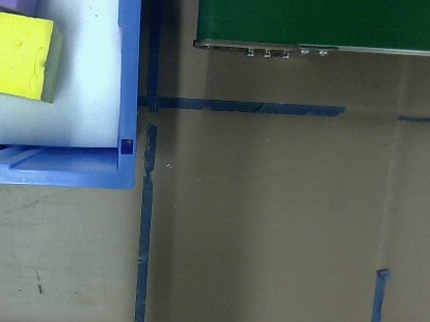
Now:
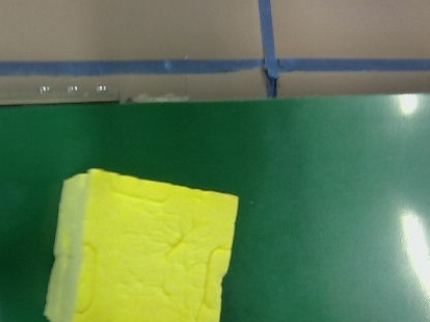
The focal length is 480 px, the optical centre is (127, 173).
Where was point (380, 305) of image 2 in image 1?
out of view
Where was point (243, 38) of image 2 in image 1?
out of view
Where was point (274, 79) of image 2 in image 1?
out of view
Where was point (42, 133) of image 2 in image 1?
out of view
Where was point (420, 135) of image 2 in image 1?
out of view
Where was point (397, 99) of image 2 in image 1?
out of view
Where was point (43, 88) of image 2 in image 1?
out of view
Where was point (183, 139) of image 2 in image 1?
out of view
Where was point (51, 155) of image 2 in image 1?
out of view
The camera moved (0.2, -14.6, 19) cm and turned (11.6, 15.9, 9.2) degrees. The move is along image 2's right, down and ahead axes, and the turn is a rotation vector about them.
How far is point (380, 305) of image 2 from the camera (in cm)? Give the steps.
Match in image 1: out of view, so can't triangulate
Depth ~ 26.7 cm
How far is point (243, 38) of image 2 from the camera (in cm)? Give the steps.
Match in image 1: out of view, so can't triangulate
Depth ~ 33.8 cm
